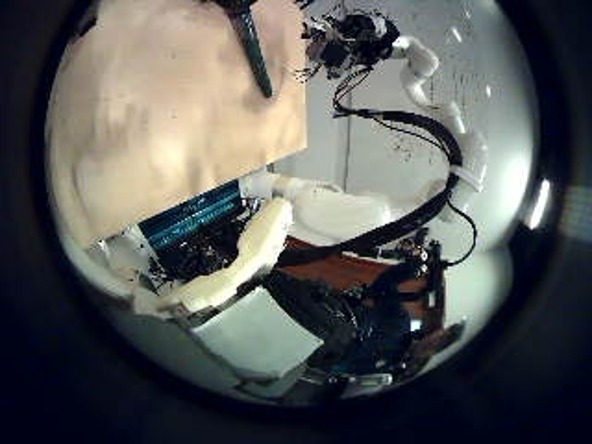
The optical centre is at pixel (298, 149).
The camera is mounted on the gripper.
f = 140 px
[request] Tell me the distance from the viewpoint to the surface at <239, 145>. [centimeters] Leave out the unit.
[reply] 38.6
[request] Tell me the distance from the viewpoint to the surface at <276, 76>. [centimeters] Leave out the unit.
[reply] 49.2
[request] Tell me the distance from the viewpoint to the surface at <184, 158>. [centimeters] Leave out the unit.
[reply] 24.7
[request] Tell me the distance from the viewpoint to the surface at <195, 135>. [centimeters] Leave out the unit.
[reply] 26.6
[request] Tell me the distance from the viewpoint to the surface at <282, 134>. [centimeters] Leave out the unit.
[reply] 57.3
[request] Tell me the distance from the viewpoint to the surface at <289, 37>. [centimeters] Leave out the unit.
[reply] 52.0
